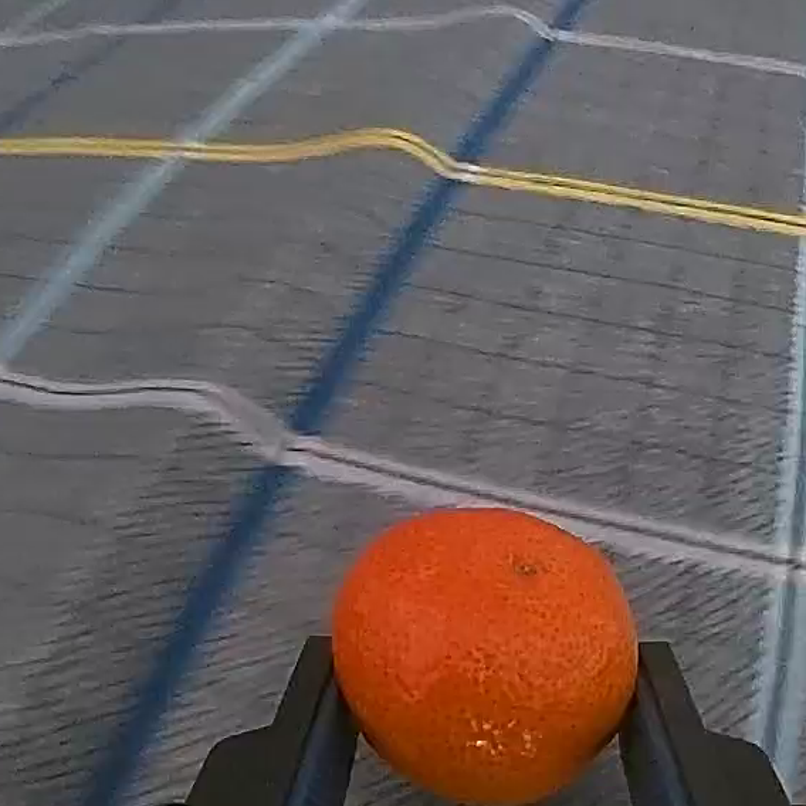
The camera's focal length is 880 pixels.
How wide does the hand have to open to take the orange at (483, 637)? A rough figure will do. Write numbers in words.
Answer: thirty-eight millimetres
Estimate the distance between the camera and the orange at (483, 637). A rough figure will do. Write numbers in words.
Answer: one hundred two millimetres
